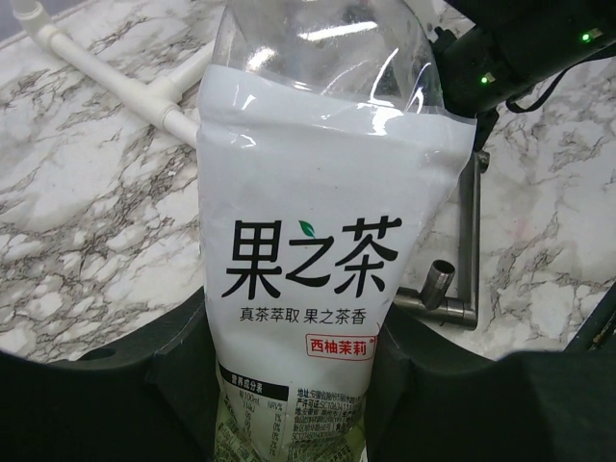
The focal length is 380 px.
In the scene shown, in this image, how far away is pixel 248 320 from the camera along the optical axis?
3.66 inches

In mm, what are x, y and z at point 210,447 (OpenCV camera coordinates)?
(-28, 60, 106)

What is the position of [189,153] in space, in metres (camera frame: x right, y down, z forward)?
(-0.136, -0.092, 0.421)

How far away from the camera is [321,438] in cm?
10.6

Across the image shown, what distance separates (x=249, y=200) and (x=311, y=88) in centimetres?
2.8

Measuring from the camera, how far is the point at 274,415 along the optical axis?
10.1 centimetres

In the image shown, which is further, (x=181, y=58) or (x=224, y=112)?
(x=181, y=58)

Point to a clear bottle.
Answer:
(318, 192)

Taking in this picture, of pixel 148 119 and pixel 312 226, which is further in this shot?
pixel 148 119

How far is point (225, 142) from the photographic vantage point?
0.081 meters

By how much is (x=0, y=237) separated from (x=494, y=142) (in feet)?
1.772

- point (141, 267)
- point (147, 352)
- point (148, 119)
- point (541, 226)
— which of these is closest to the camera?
point (147, 352)

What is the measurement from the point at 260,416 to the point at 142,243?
319 millimetres

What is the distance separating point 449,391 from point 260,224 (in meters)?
0.052

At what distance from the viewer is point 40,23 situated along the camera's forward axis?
0.449m

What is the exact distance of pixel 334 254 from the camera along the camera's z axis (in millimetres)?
86

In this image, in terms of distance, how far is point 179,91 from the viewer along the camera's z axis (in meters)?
0.432

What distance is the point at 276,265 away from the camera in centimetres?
8.7
